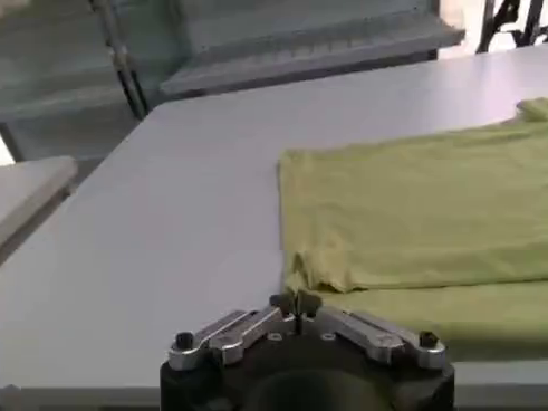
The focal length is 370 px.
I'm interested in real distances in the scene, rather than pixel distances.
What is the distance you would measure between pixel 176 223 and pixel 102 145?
149.3 centimetres

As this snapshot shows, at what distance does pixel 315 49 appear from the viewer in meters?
1.16

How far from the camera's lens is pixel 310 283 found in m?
0.27

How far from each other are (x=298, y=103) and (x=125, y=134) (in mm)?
1243

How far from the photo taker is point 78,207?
0.46 metres

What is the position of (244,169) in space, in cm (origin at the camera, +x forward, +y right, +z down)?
(45.4, -3.6, -4.4)

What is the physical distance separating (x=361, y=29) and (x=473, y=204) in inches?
43.38

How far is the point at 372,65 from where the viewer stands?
1374 millimetres

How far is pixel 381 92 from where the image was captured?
1.913 ft

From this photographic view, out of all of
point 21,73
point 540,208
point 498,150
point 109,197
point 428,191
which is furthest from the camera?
point 21,73

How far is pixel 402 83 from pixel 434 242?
15.35 inches

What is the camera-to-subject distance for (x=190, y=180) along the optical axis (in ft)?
1.51

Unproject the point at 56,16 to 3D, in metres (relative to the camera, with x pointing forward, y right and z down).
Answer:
(1.429, -0.848, -0.737)

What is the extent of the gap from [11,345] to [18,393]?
4.8 centimetres

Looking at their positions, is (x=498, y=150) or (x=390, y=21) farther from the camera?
(x=390, y=21)

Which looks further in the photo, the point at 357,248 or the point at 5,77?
the point at 5,77

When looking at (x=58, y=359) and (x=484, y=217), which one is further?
(x=484, y=217)

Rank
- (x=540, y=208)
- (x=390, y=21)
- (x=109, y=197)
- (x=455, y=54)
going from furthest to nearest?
1. (x=455, y=54)
2. (x=390, y=21)
3. (x=109, y=197)
4. (x=540, y=208)

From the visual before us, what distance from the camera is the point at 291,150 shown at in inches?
18.11

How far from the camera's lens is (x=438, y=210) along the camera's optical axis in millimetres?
322

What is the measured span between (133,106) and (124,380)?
39.99 inches

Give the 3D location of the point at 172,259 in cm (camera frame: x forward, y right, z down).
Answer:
(33.6, -9.3, 5.0)

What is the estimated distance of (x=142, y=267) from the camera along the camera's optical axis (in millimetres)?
335
